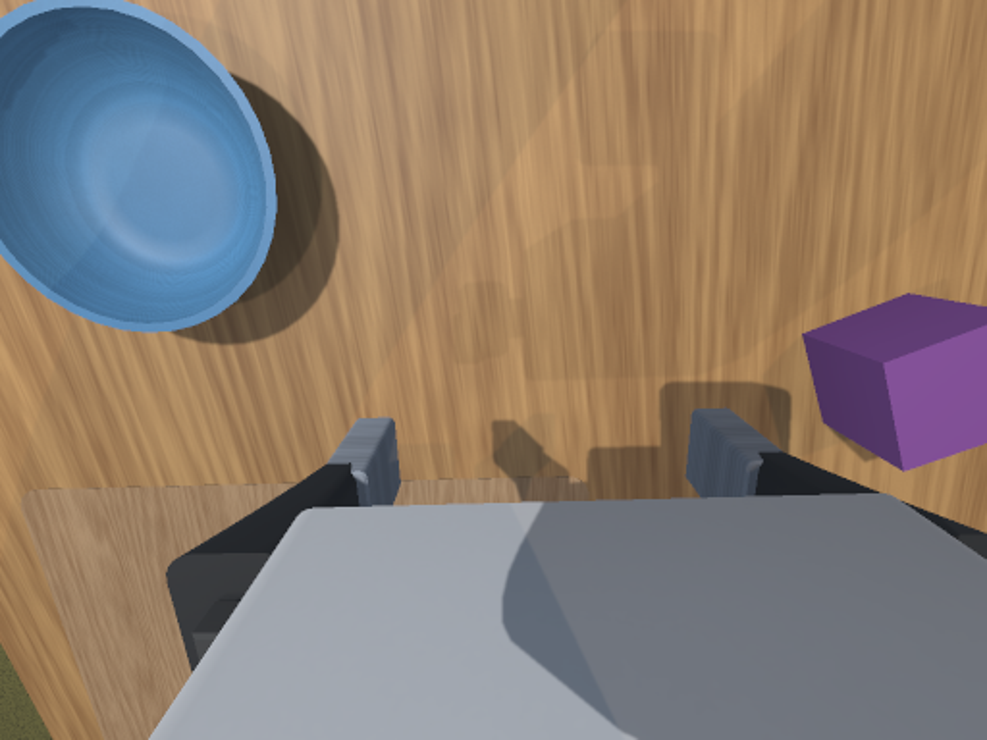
gripper has to go left to reach the bowl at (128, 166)?
yes
Euclidean distance, fingertips → the cube? A rough figure will do.
5 in
To point the jaws dead-on at the spot at (403, 336), how much should they move horizontally and vertically in the end effector's frame? A rough figure will do.
2 in to the left / 0 in up
With 2 in more along my pointing direction, would I still be short of the bowl?
yes
Could you tell me how far to the left or right the spot at (276, 16) is from the fingers? A rough figure will do.
3 in to the left
Need to align with the spot at (808, 2): what's my horizontal and vertical correction? A rough figure will do.
3 in to the right / 5 in up
